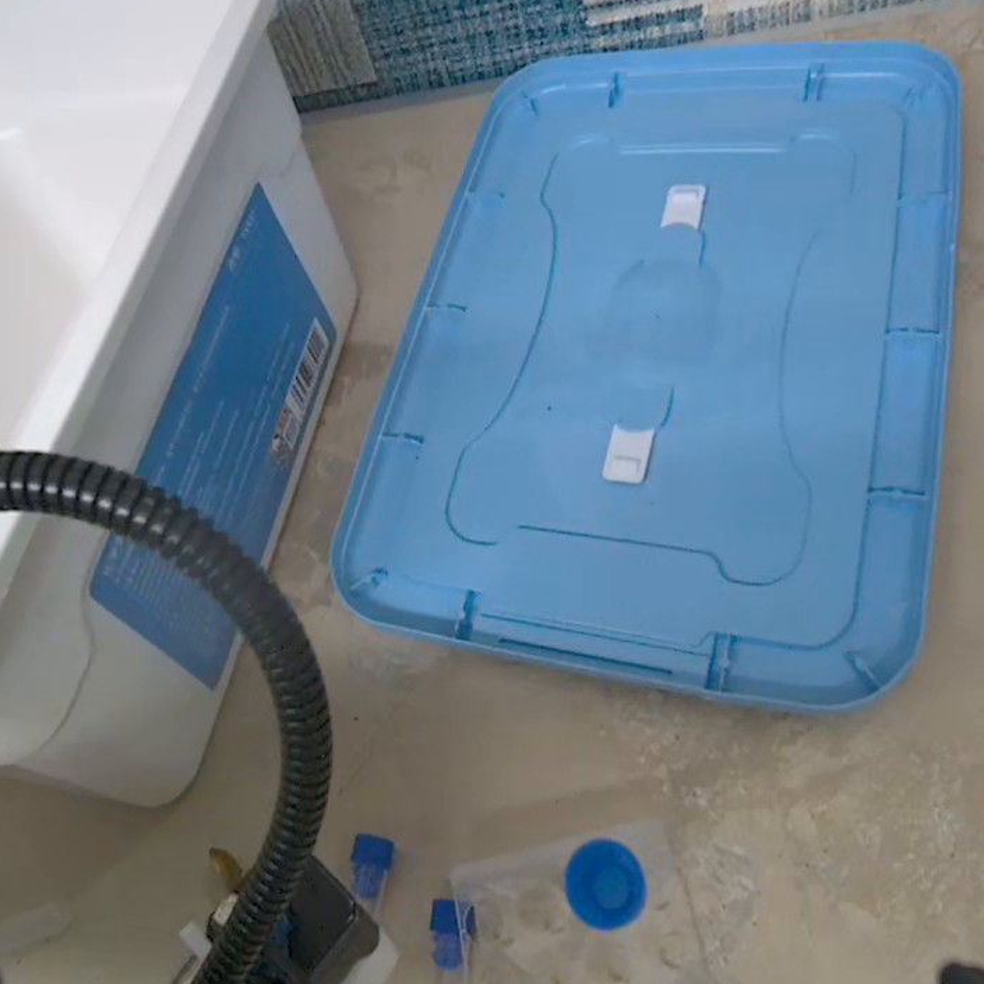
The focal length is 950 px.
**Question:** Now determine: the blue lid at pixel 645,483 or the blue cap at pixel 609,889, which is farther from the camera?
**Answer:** The blue lid, it's more distant.

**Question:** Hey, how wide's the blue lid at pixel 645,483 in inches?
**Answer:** I'd put it at 9.8 in.

